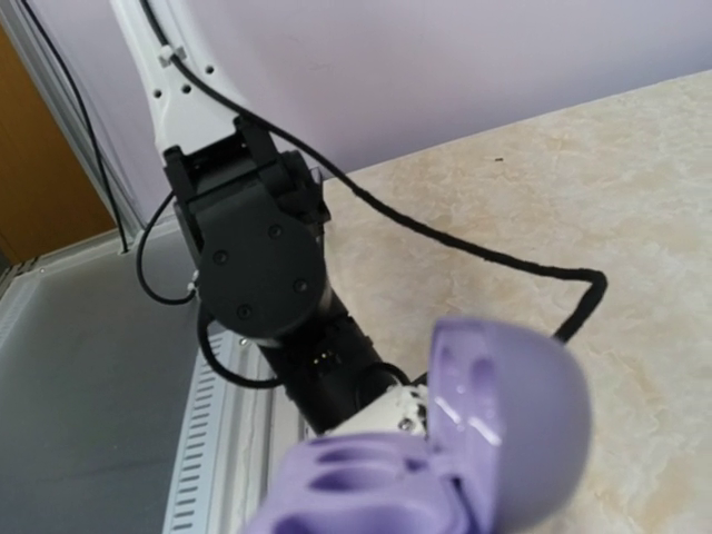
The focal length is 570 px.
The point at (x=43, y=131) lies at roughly 982 mm from the camera.
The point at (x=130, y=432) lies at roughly 493 mm from the camera.
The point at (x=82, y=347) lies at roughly 631 mm from the camera.
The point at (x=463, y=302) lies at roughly 495 mm from the camera.
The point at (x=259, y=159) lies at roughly 323 mm from the camera.
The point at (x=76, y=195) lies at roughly 1036 mm from the camera.
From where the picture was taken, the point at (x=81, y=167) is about 773 mm away.
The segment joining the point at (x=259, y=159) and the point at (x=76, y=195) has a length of 864 mm.
